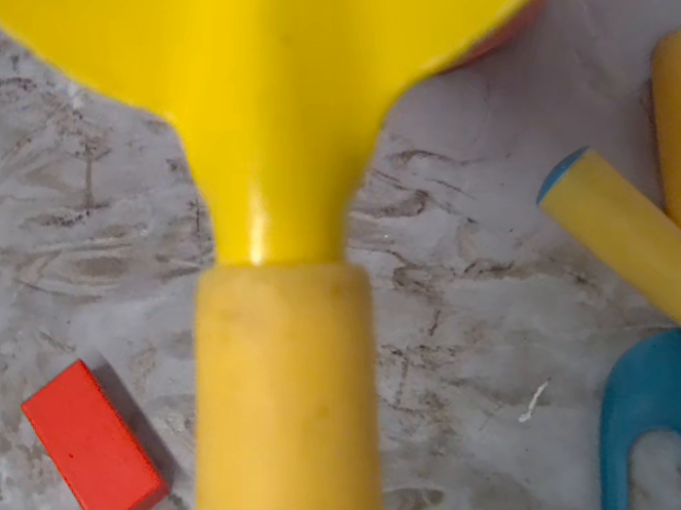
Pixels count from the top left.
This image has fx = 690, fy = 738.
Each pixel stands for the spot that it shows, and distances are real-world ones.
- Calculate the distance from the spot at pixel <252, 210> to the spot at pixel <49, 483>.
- 21.5 cm
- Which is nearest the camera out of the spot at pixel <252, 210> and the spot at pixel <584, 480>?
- the spot at pixel <252, 210>
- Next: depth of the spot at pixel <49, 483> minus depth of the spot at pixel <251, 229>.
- 16.8 cm
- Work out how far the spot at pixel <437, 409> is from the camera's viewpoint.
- 26.1 cm
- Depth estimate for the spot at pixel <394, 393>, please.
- 26.4 cm
